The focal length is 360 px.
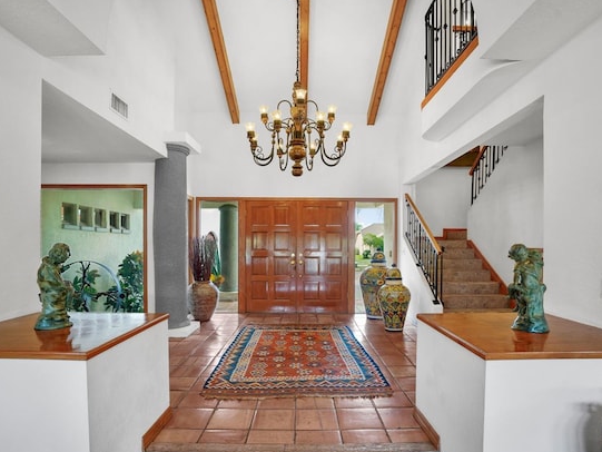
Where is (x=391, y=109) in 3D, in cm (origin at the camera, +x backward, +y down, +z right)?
(-610, -197, 153)

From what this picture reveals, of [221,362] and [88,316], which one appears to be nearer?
[88,316]

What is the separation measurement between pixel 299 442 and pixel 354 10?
15.4 feet

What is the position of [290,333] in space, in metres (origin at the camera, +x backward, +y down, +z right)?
(-4.77, 1.41, -0.13)

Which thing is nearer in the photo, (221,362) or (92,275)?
(221,362)

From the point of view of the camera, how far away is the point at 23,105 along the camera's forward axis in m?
2.24

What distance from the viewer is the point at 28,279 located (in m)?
2.25

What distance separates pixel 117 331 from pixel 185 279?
2.88m

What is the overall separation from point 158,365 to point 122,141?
2.61 m

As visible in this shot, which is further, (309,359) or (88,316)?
(309,359)

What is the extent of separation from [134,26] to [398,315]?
4.54m

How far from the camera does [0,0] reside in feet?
6.05

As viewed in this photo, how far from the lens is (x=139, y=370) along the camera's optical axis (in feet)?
6.88

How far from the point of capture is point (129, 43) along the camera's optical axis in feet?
12.1

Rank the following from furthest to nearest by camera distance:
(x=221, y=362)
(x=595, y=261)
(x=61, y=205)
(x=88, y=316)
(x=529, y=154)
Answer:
(x=61, y=205) > (x=529, y=154) > (x=221, y=362) > (x=88, y=316) > (x=595, y=261)

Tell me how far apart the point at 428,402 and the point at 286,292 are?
4136mm

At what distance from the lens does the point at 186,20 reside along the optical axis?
464 cm

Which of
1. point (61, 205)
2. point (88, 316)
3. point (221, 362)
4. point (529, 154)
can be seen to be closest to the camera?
point (88, 316)

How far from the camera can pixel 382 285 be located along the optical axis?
5286 millimetres

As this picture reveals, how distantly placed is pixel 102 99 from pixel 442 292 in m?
4.27

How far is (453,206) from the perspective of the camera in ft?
20.6

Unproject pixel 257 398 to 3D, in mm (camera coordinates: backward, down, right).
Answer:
(-2825, 1332, -334)

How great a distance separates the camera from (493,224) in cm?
514
